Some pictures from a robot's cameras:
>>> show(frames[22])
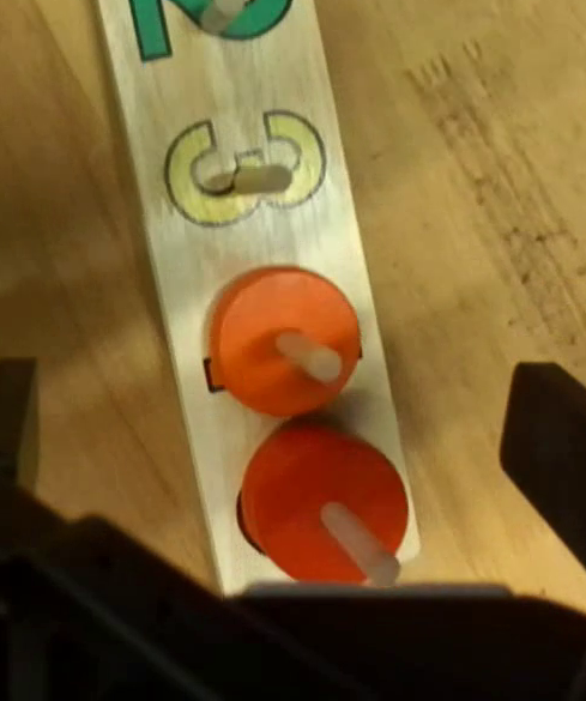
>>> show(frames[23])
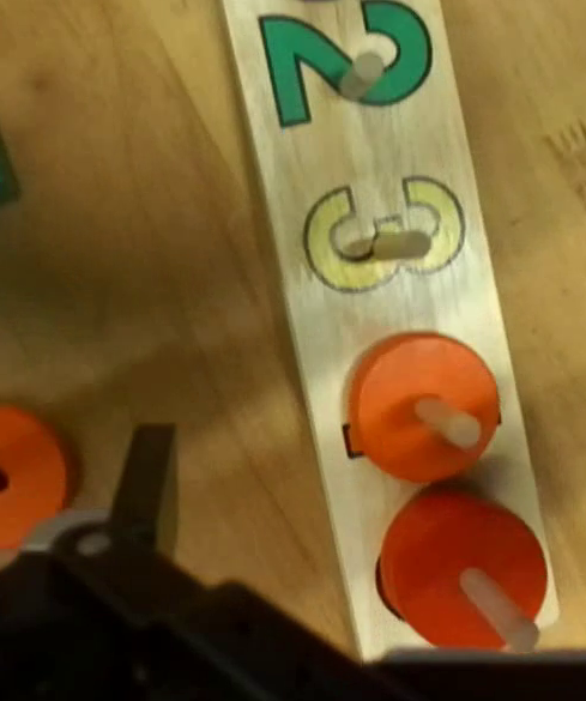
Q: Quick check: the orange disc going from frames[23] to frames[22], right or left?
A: left
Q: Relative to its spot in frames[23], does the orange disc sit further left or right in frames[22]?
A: left
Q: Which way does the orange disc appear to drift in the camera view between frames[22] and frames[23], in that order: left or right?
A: right
